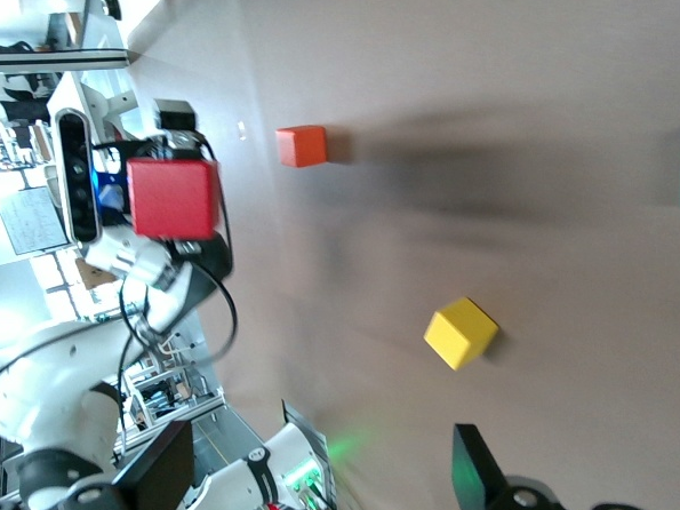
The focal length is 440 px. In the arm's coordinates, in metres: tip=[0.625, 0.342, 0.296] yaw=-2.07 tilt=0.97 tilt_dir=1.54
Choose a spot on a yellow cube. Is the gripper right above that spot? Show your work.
Yellow cube: pixel (462, 331)
Going straight down, the gripper lands at: (650, 235)
Gap right in the picture ≈ -0.124 m
Gap up in the picture ≈ -0.137 m
Picture right, in the arm's axes = (cos(yaw), sin(yaw)) = (cos(-2.07), sin(-2.07)) = (-0.479, -0.878)
Picture up, in the arm's axes = (-sin(yaw), cos(yaw)) = (0.878, -0.479)
Move = gap right * picture right + gap up * picture up = -0.124 * (-0.479, -0.878) + (-0.137) * (0.878, -0.479) = (-0.061, 0.174) m
New position = tip + move = (0.625, 0.342) + (-0.061, 0.174) = (0.564, 0.516) m
Length of the move = sqrt((-0.061)^2 + 0.174^2) = 0.184 m
Lined up (within 0.02 m)? 0.184 >= 0.02, so no
